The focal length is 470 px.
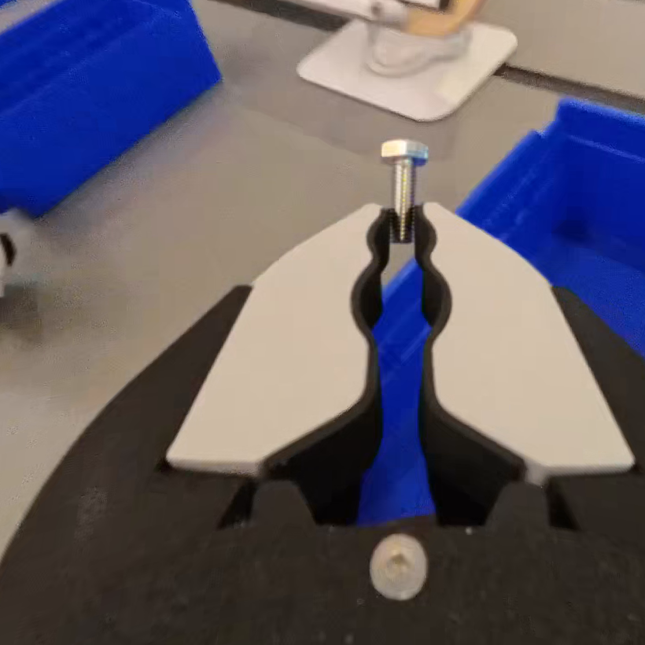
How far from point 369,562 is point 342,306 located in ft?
0.152

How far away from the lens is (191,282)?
43.0cm

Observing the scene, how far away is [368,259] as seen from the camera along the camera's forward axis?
0.334 ft

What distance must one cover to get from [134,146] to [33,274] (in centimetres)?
17.9

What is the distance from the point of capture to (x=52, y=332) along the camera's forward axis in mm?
456

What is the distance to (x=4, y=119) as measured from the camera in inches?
18.41

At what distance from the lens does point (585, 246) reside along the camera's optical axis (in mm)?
309

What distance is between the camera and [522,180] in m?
0.265

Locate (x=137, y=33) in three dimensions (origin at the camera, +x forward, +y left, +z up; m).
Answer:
(0.488, 0.193, 0.308)

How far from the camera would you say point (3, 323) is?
0.484m

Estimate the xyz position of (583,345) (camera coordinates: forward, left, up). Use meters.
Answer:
(0.076, -0.045, -0.004)

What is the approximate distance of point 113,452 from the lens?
7.4 cm

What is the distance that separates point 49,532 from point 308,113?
502 millimetres

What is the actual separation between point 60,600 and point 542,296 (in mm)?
82

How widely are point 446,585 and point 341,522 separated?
0.252 metres

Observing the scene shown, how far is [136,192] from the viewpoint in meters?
0.523

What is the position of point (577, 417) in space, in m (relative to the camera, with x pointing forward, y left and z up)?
(0.067, -0.038, -0.014)
